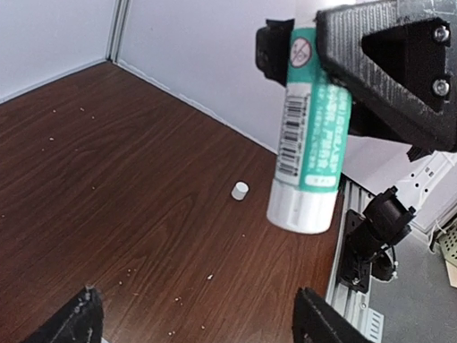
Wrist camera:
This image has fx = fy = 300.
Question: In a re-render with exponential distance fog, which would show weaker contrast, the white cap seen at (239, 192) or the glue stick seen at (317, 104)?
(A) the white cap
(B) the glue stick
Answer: (A) the white cap

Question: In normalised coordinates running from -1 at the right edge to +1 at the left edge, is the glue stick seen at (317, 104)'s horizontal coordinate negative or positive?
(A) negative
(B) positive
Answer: (A) negative

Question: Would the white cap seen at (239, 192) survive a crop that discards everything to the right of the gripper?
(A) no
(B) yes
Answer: (A) no

